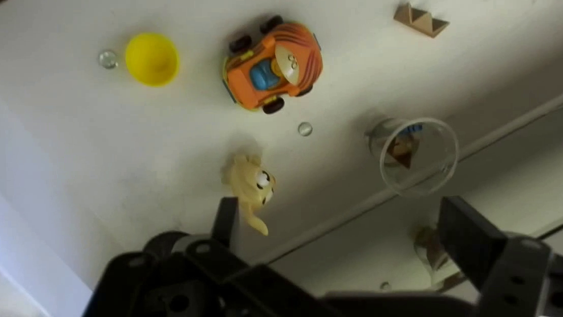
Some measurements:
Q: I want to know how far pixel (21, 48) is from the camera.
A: ~42.5 centimetres.
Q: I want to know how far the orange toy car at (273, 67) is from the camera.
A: ~42.5 centimetres.
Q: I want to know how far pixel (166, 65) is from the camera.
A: ~44.4 centimetres.
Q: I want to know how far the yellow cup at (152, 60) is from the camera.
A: ~44.4 centimetres.
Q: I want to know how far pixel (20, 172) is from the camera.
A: ~39.8 centimetres.
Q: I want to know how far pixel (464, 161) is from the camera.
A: ~58.1 centimetres.
